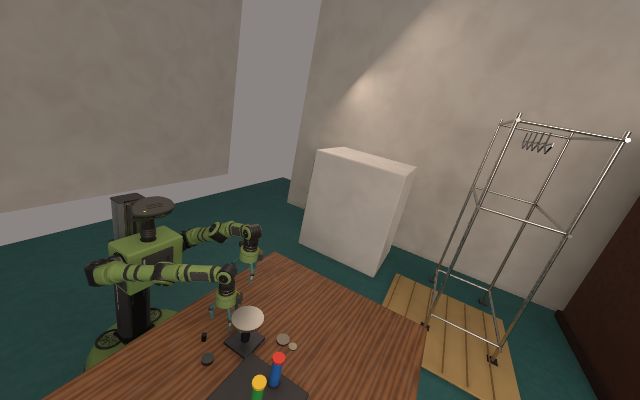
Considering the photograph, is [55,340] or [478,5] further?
[478,5]

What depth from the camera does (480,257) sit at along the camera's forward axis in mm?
3401

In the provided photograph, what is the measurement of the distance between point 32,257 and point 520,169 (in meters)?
4.950

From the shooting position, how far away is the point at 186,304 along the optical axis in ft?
7.022

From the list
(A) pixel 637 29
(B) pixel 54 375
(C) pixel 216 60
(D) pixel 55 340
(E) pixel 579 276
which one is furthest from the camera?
(C) pixel 216 60

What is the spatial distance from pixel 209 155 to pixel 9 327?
359.3cm

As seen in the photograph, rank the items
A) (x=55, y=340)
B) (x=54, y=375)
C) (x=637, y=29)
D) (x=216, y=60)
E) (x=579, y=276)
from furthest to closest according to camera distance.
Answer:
1. (x=216, y=60)
2. (x=579, y=276)
3. (x=637, y=29)
4. (x=55, y=340)
5. (x=54, y=375)

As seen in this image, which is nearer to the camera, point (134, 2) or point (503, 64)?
point (503, 64)

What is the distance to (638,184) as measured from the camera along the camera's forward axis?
2.597 m

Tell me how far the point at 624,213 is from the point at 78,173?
6.165 metres

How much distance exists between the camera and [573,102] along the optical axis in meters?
2.684

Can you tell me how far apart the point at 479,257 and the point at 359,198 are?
1.896 meters

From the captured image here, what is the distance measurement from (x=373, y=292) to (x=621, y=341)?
199.5 cm

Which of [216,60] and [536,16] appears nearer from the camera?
[536,16]

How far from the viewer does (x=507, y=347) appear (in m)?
2.390

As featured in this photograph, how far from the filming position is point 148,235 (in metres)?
1.250

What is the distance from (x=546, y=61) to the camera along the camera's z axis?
271.0 cm

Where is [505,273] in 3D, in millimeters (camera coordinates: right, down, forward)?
(2355, 933, 3309)

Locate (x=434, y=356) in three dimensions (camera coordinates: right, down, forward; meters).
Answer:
(0.935, 1.278, 2.128)

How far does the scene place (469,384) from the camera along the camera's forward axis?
1.953 metres

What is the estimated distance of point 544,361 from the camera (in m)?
2.356

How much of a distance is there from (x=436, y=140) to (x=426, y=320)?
2158 millimetres

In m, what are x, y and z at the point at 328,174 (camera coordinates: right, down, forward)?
(0.097, -0.292, 2.984)
